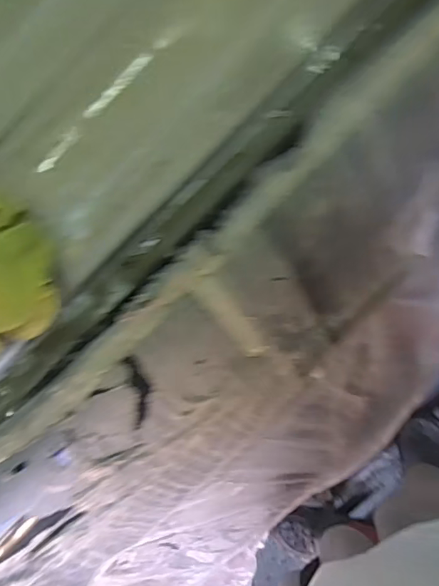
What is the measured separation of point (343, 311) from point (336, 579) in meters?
0.276

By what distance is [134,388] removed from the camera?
456 mm

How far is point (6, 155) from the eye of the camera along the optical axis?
0.484 meters

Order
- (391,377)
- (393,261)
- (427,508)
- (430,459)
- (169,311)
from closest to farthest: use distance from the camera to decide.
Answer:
(169,311) < (393,261) < (427,508) < (391,377) < (430,459)

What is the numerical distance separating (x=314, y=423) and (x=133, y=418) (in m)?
0.338

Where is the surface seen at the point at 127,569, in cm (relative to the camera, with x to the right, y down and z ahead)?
(-12.7, 38.1, 64.8)

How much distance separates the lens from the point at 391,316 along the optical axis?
66.8 cm

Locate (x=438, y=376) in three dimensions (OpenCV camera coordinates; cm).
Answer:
(39.0, 15.2, 91.8)

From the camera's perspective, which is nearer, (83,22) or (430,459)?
(83,22)

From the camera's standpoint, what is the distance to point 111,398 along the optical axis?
1.489 ft

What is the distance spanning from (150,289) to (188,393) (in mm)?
110

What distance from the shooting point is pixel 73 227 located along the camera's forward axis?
46.8cm

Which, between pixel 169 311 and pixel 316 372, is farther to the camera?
pixel 316 372

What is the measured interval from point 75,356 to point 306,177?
25.5 centimetres

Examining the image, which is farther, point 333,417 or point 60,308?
point 333,417

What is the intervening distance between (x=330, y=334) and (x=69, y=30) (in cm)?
39.5

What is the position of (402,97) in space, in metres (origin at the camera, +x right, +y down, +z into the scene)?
(0.152, -0.160, 0.466)

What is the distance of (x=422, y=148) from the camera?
1.635 ft

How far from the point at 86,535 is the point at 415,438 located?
96.2 centimetres

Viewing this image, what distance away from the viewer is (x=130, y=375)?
0.450 m

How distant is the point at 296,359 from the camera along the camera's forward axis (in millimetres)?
567

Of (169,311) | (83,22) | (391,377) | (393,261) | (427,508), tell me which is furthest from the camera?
(391,377)

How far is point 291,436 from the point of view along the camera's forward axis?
27.24 inches
